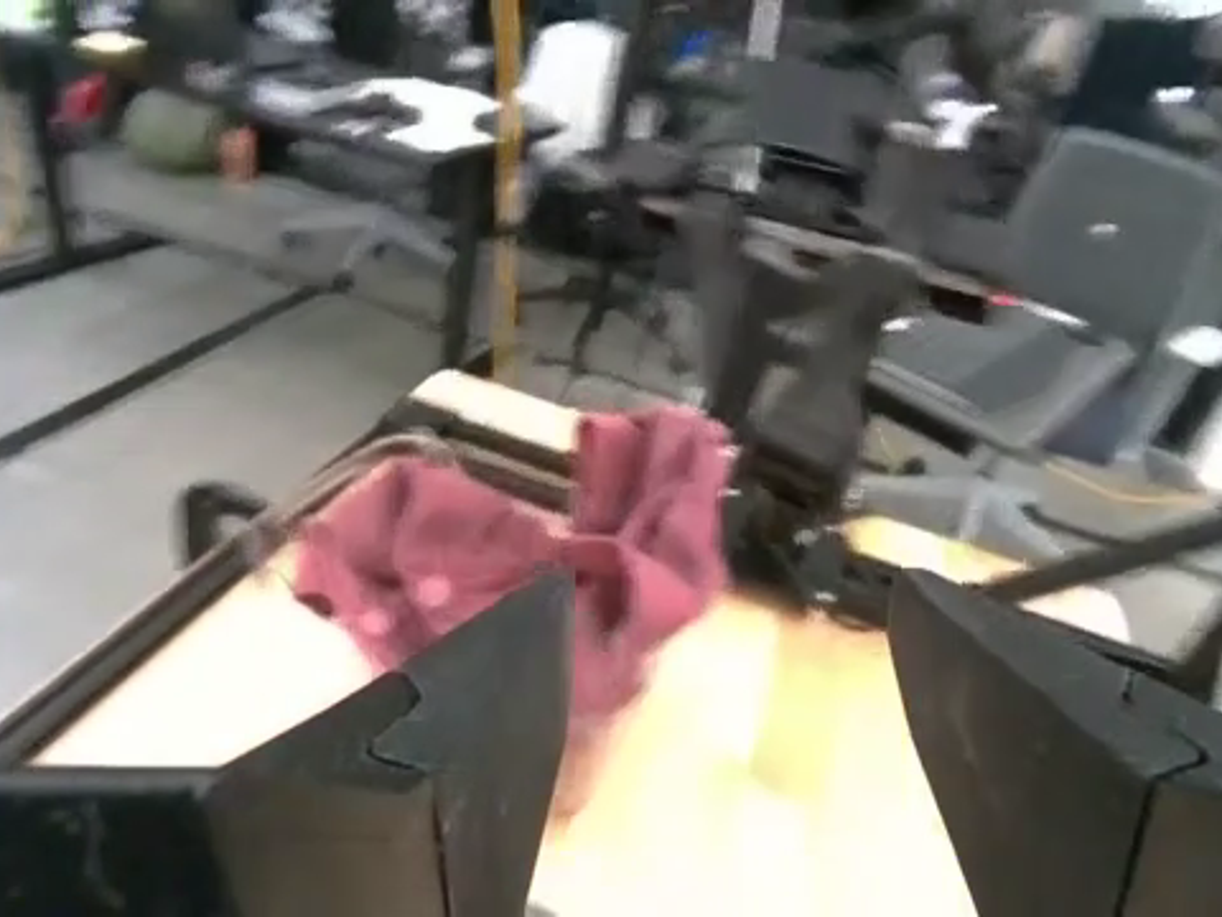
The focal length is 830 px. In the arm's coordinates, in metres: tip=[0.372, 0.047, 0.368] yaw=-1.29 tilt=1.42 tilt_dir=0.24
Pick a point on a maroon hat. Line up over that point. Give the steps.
Maroon hat: at (490, 561)
Spot straight below the gripper: below the image
Error right in the image ≈ -0.059 m
Error up in the image ≈ 0.302 m
Image right, in the arm's axes = (cos(yaw), sin(yaw)) = (cos(-1.29), sin(-1.29)) = (0.277, -0.961)
Image up, in the arm's axes = (-sin(yaw), cos(yaw)) = (0.961, 0.277)
Move = error right * image right + error up * image up = -0.059 * (0.277, -0.961) + 0.302 * (0.961, 0.277) = (0.274, 0.140) m
New position = tip + move = (0.372, 0.047) + (0.274, 0.140) = (0.646, 0.187) m
Length of the move = sqrt(0.274^2 + 0.140^2) = 0.308 m
Lined up before the move (within 0.02 m)? 0.308 >= 0.02, so no
